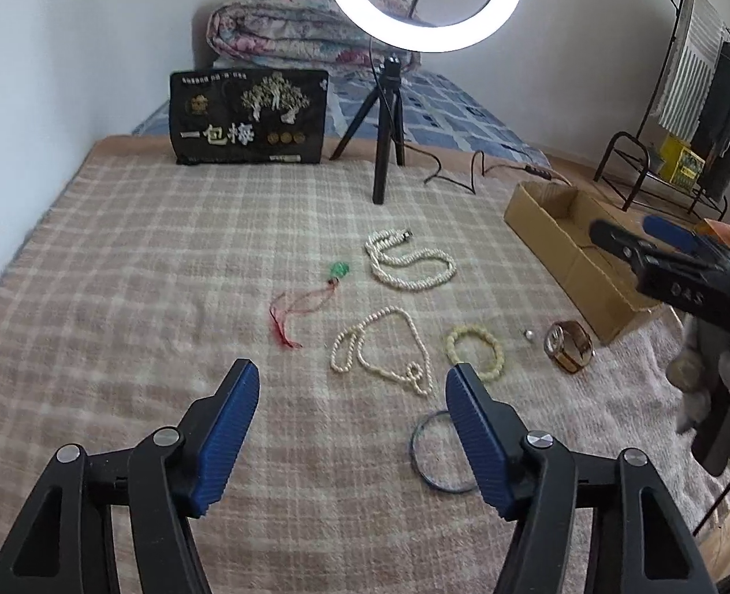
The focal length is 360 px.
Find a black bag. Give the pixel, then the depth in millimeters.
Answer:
(248, 120), 448 millimeters

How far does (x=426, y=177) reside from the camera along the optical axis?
1.781 feet

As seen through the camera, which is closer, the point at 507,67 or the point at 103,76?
the point at 103,76

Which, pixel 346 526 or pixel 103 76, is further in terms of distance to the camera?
pixel 103 76

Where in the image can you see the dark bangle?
(434, 451)

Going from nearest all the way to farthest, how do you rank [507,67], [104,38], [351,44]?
[104,38] → [351,44] → [507,67]

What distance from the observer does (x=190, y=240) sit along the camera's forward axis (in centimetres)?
35.5

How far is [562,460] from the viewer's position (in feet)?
0.217

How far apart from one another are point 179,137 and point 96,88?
22.8 centimetres

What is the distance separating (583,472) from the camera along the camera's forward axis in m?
0.066

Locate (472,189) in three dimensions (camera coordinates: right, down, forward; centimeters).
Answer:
(17.7, -17.4, 54.9)

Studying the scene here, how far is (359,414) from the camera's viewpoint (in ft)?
0.860

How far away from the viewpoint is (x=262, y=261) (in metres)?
0.354

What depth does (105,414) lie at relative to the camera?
0.691ft

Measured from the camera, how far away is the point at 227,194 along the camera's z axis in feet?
1.406

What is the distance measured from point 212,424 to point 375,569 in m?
0.188

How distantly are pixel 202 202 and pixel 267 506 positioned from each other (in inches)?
14.08

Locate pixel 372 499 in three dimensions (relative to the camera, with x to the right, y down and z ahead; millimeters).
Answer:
(7, 141, 219)

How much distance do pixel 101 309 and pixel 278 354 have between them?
0.588 ft
